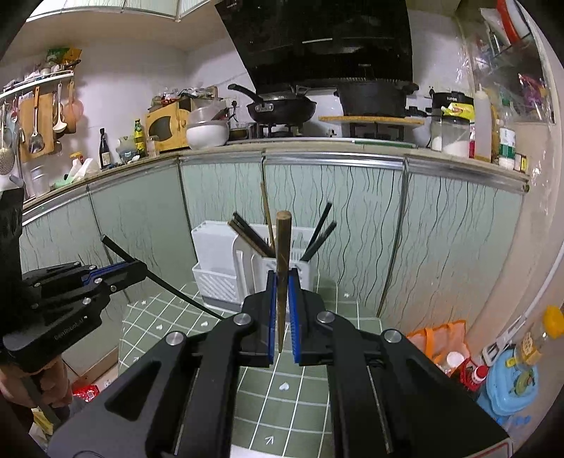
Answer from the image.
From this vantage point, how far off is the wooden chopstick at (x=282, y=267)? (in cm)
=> 11.2 cm.
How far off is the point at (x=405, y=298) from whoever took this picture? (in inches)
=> The depth is 24.5 in.
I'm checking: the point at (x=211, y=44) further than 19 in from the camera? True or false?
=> True.
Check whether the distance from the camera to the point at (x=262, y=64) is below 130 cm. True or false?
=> True.
